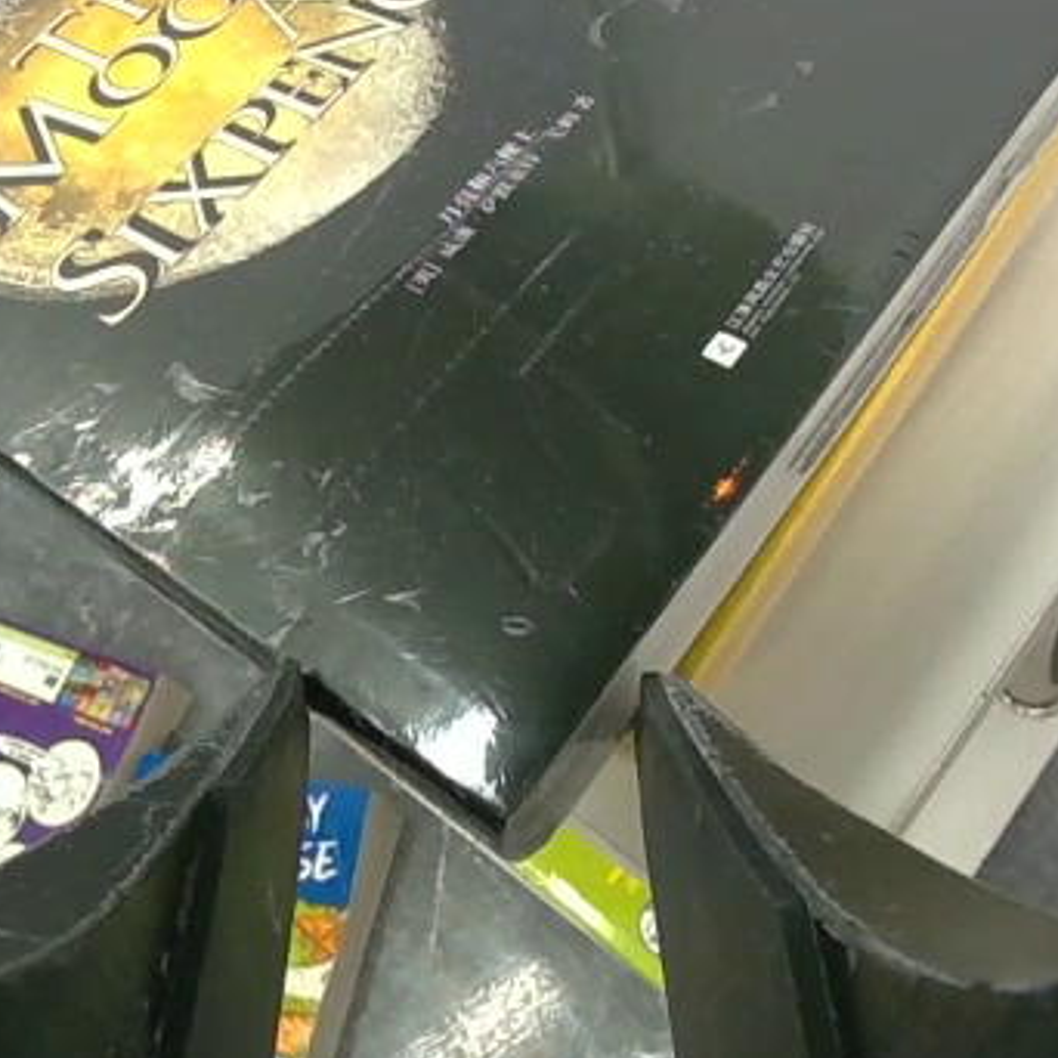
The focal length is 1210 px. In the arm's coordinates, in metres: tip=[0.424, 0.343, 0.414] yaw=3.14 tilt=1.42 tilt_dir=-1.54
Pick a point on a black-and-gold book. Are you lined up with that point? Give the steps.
Black-and-gold book: at (422, 208)
Spot straight below the gripper: (473, 703)
Offset right in the picture ≈ -0.004 m
Offset up in the picture ≈ 0.074 m
Picture right, in the arm's axes = (cos(yaw), sin(yaw)) = (cos(3.14), sin(3.14)) = (-1.000, 0.002)
Picture up, in the arm's axes = (-sin(yaw), cos(yaw)) = (-0.002, -1.000)
Move = offset right × picture right + offset up × picture up = -0.004 × (-1.000, 0.002) + 0.074 × (-0.002, -1.000) = (0.004, -0.074) m
New position = tip + move = (0.424, 0.343) + (0.004, -0.074) = (0.428, 0.269) m
Length of the move = √(0.004² + (-0.074)²) = 0.074 m
Lined up (within 0.02 m)? 0.074 ≥ 0.02, so no
